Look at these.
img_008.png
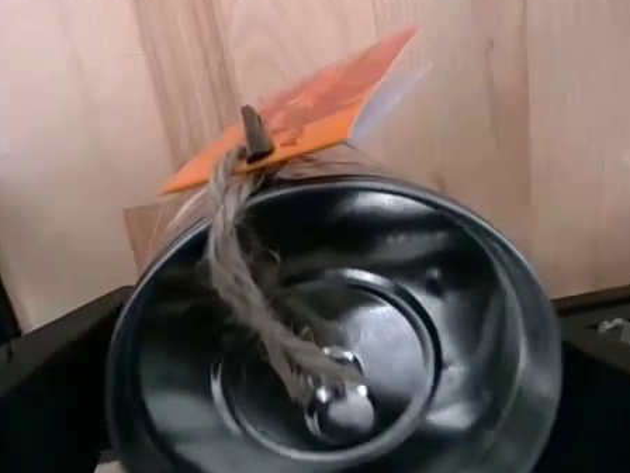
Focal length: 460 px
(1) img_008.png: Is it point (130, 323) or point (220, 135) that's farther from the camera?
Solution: Point (220, 135)
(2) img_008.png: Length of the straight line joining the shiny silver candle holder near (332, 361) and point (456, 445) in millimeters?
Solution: 25 millimeters
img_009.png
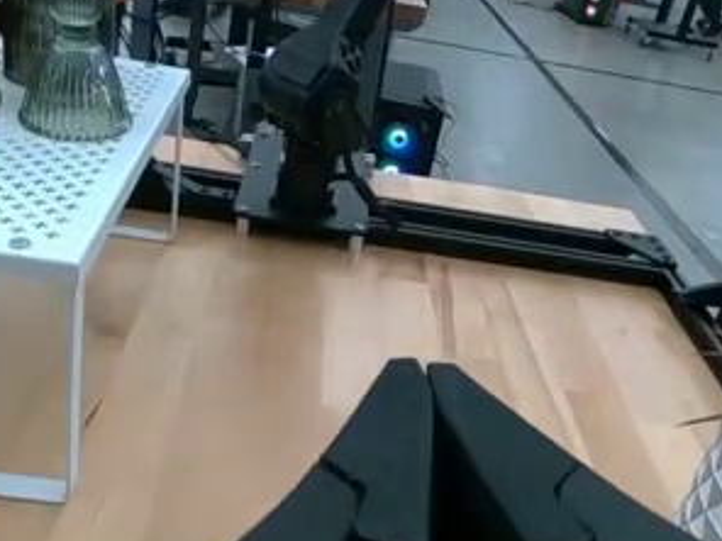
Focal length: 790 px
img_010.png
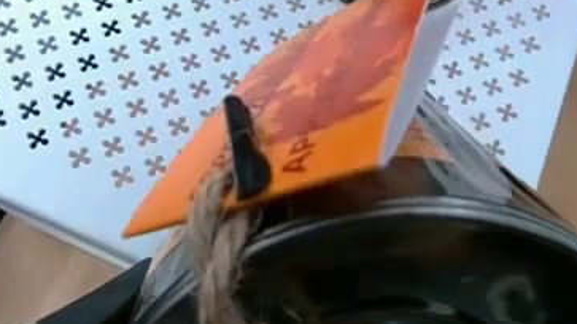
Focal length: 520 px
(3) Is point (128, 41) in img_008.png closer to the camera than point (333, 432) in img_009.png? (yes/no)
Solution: Yes
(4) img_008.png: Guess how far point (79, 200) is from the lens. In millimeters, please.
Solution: 144 millimeters
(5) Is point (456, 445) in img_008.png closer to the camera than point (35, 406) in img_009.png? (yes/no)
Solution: Yes
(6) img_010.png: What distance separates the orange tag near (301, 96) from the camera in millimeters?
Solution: 88 millimeters
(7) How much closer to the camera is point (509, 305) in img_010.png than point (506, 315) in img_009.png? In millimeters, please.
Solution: 617 millimeters
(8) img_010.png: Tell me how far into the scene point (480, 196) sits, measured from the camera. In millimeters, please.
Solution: 65 millimeters
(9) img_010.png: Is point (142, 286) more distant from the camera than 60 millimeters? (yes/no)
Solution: Yes
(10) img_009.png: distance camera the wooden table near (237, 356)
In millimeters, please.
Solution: 570 millimeters
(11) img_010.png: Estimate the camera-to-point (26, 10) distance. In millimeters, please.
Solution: 189 millimeters
